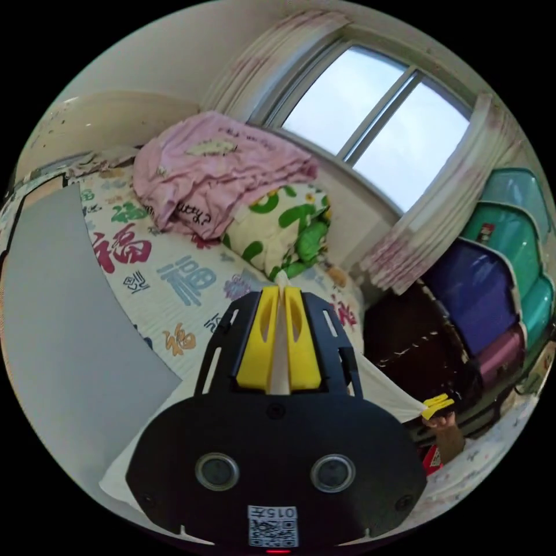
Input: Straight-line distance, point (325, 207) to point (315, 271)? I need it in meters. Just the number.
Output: 0.441
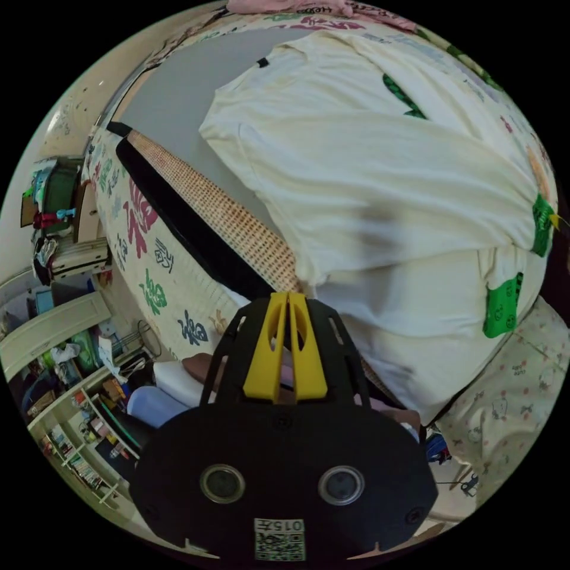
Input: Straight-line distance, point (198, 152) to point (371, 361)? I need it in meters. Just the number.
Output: 0.691
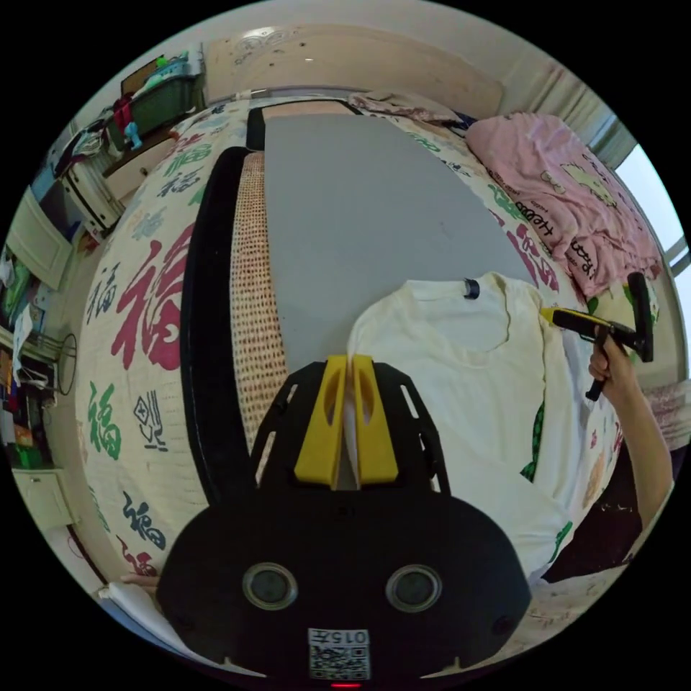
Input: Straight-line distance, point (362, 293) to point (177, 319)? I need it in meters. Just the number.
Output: 0.257
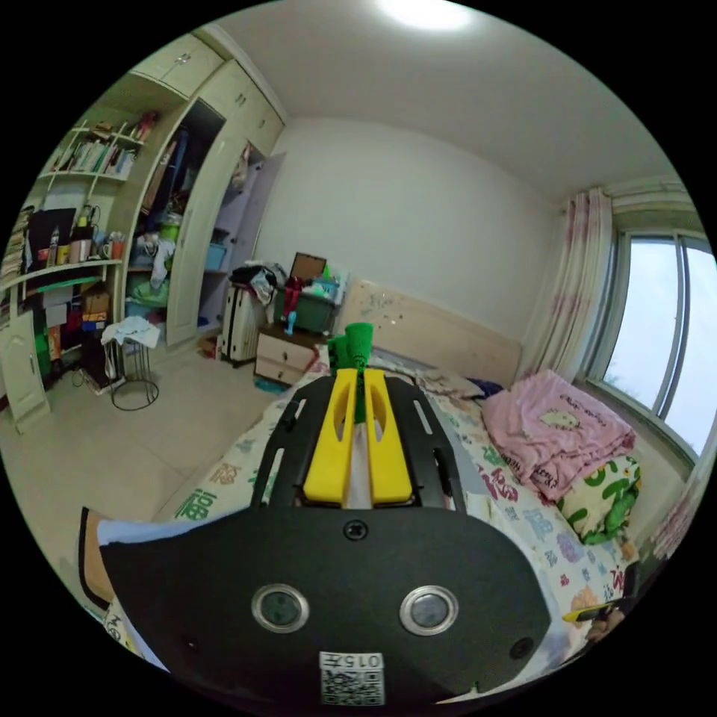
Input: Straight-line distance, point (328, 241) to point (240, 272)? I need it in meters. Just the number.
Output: 1.233
